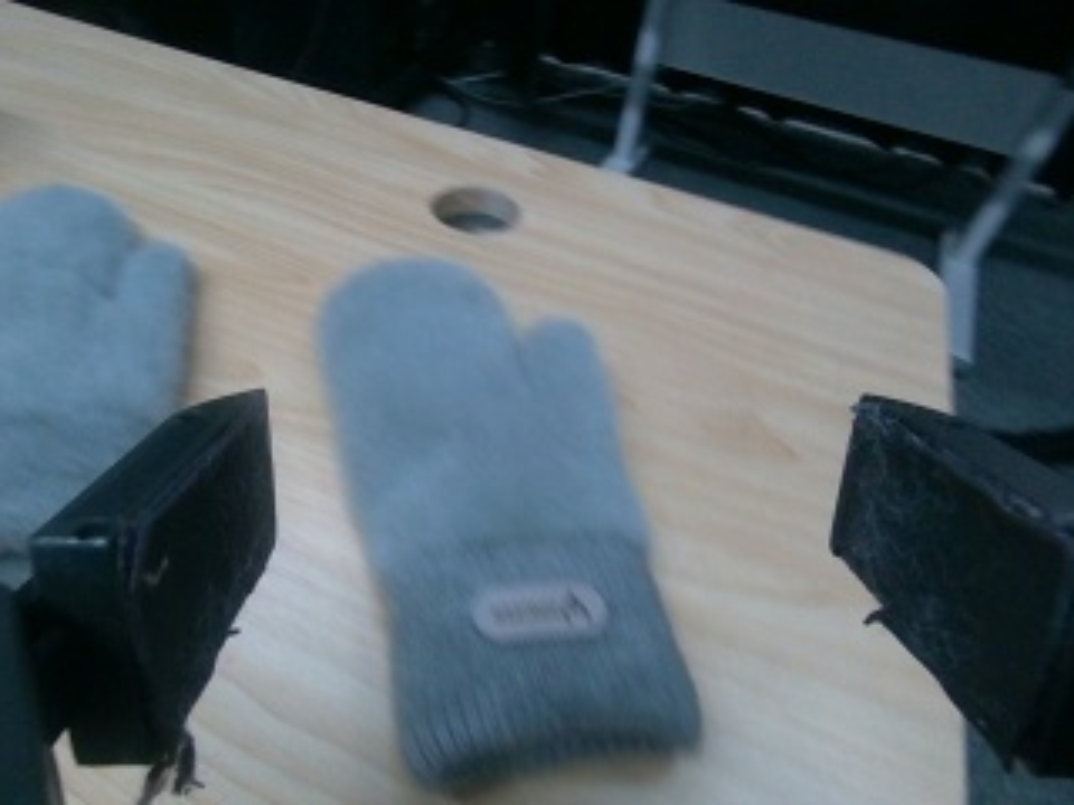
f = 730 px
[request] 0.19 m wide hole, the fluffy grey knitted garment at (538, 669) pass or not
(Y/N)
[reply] Y.
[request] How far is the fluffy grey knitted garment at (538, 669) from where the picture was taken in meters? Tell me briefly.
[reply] Somewhere near 0.189 m.
